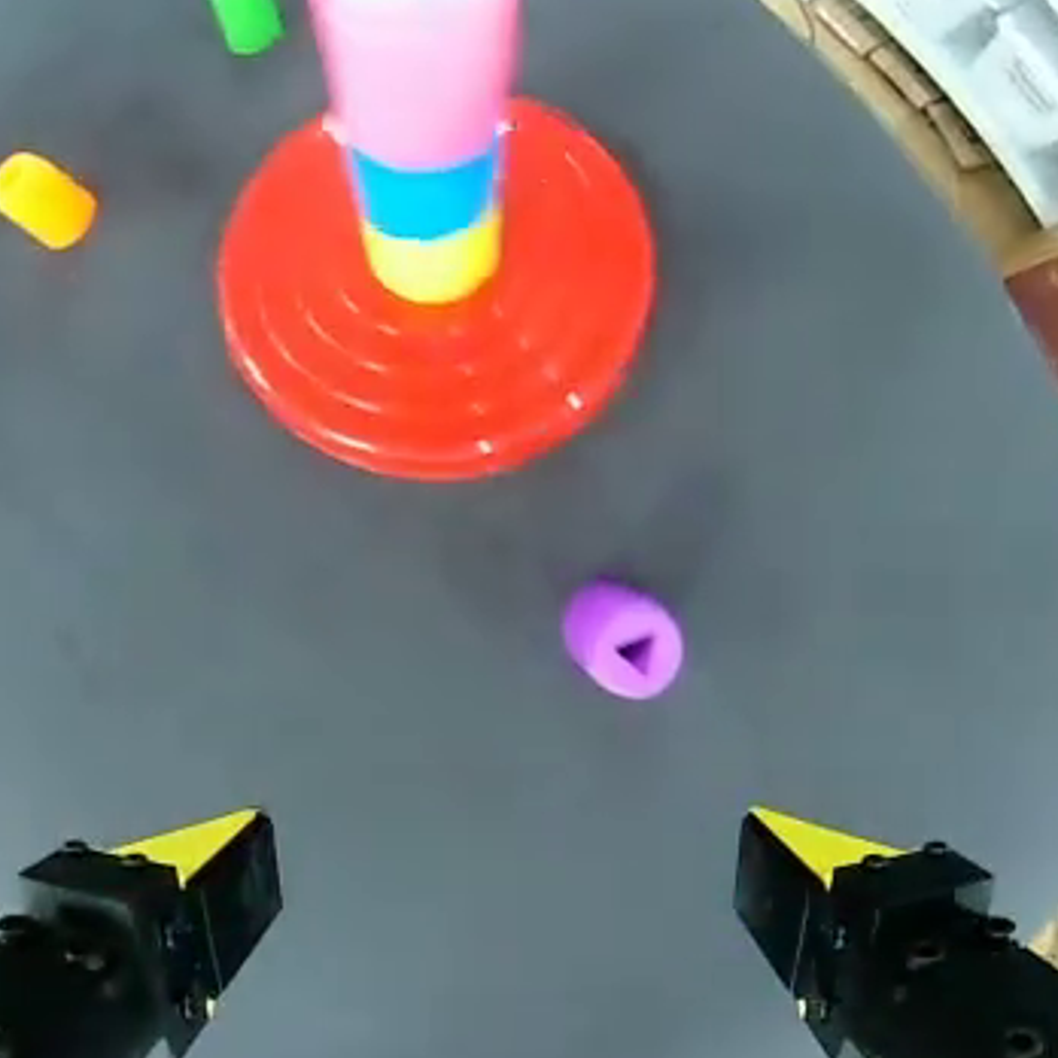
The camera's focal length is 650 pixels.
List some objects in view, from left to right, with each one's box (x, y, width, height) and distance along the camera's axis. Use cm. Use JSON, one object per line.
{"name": "red round plate", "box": [216, 100, 438, 380], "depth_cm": 21.9}
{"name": "yellow cylinder block", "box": [362, 207, 140, 97], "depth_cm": 19.2}
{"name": "cardboard box", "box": [924, 100, 70, 70], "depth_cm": 96.2}

